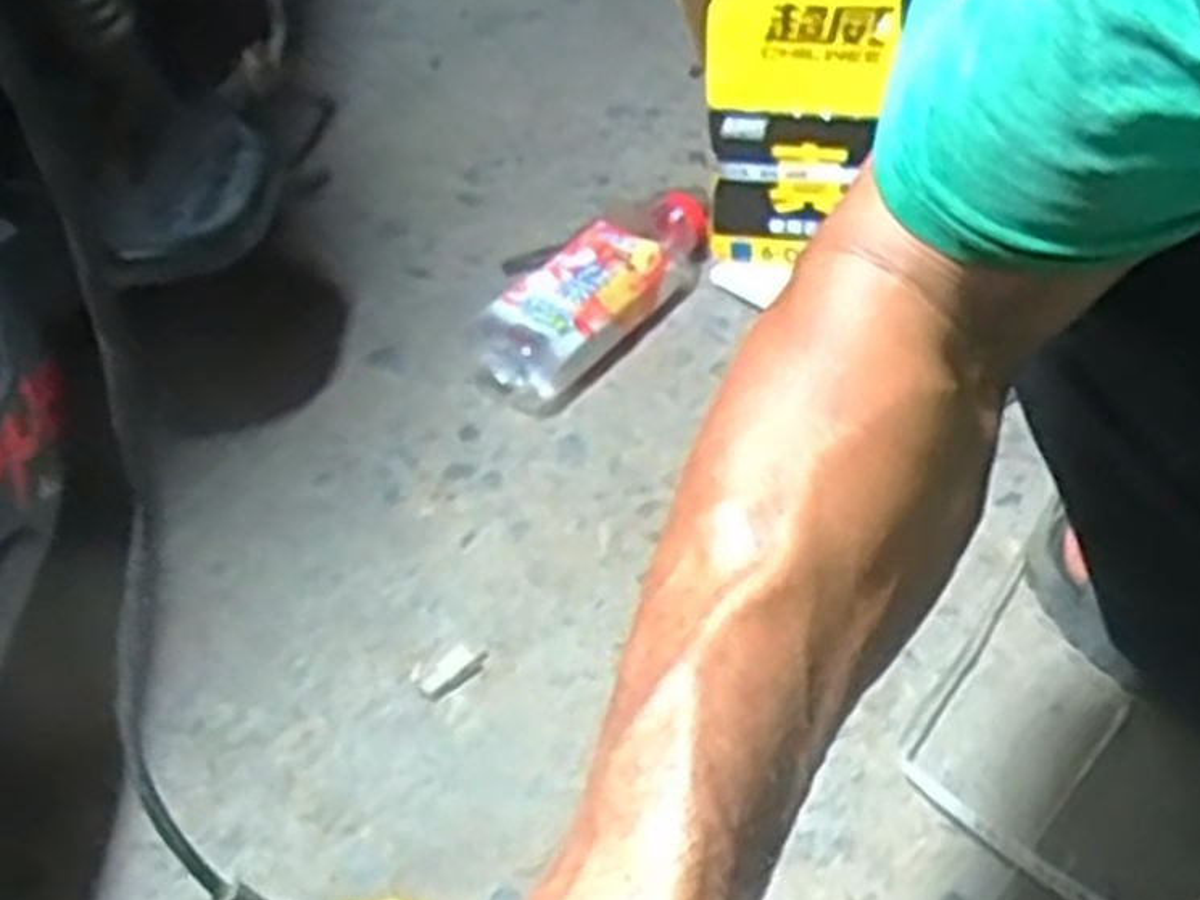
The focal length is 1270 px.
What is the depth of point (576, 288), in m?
0.819
